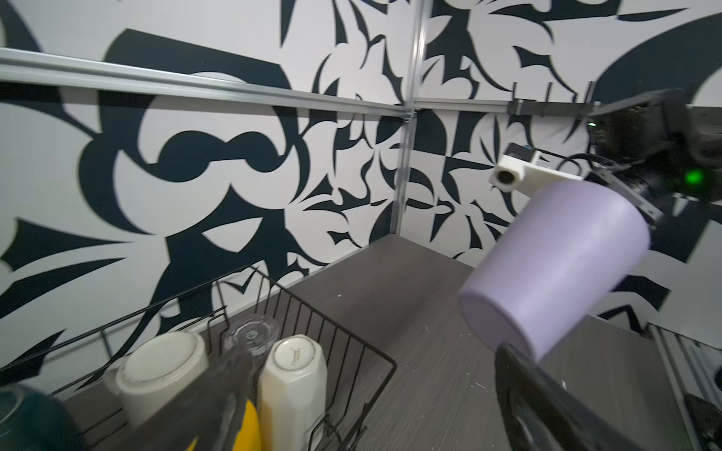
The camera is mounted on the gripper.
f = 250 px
Prompt: what's the real distance pixel [659, 264] to pixel [143, 355]
Response: 100.5 cm

Prompt: Pick the nearer of pixel [642, 348] and pixel [143, 355].
Response: pixel [143, 355]

Prompt: Which is at a greater distance from the camera, pixel [451, 135] or pixel [659, 264]?
Response: pixel [451, 135]

Prompt: From this vantage point, how far off is pixel [345, 69]?
Response: 64.3 cm

Prompt: Which one's nearer, pixel [117, 257] or pixel [608, 242]?
Response: pixel [608, 242]

Prompt: If I drew a straight line from pixel [451, 135] to pixel [345, 69], how long would it be?
Response: 40.9 cm

